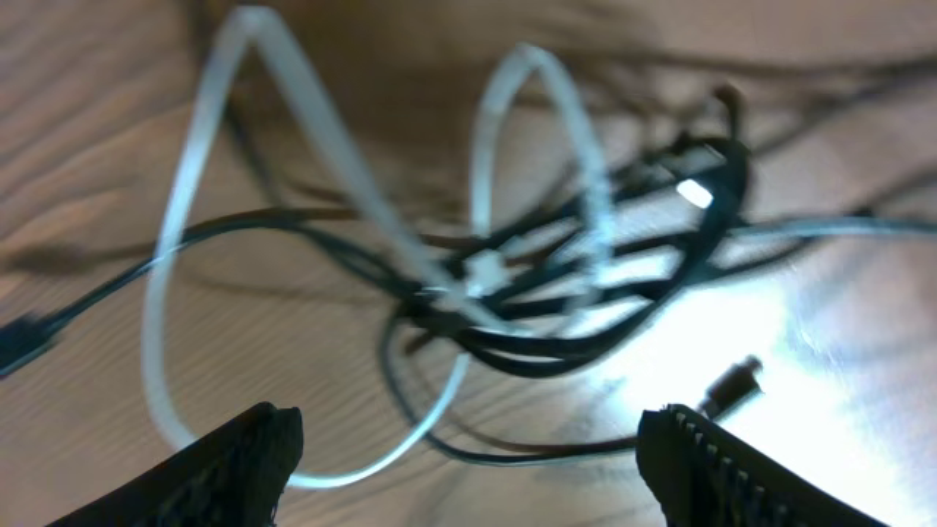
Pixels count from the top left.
[request] How far the fingers are from the black plug at (x=27, y=334), in cm? No need to be exact. Leave out the unit.
[reply] 23
